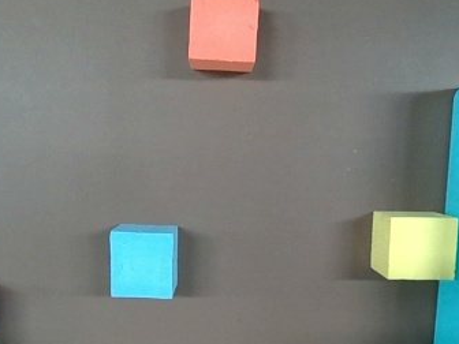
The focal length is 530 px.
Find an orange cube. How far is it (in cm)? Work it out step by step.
Location: (223, 38)
Edges: (191, 28), (257, 30)
Span in the image = sqrt((257 - 191)^2 + (30 - 28)^2) = 66 px
Actual span ≈ 5.8 cm
Distance = focal length * actual span / span in the image = 530 * 5.8 / 66 = 46.6 cm
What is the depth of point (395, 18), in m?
0.517
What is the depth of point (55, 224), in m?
0.545
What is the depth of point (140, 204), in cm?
54.3
